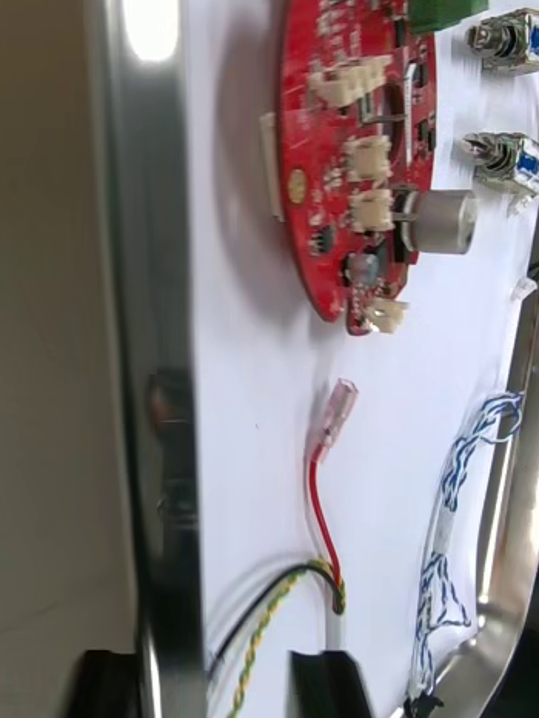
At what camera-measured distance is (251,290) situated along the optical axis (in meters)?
0.17

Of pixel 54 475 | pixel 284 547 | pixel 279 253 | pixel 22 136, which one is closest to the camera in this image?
pixel 22 136

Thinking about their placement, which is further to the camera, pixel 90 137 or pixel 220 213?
pixel 220 213

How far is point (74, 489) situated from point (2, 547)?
0.02 meters

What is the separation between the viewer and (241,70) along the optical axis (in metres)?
0.15

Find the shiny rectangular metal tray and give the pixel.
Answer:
[150, 342]

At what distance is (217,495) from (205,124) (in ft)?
0.34

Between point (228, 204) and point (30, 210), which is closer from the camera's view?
point (30, 210)

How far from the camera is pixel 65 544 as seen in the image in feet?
0.49

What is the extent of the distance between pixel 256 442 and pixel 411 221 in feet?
0.26

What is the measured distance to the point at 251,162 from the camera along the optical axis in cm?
15.7

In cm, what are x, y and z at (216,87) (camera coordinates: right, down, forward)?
(-1.3, -6.4, 14.3)

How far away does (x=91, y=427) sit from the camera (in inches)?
5.74

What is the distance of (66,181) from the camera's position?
126 mm

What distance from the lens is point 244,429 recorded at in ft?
0.59

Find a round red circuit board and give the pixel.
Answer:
[354, 114]

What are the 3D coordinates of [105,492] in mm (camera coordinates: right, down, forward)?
(-42, 34, 154)

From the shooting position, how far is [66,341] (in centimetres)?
13.5

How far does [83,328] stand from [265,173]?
6.3 centimetres
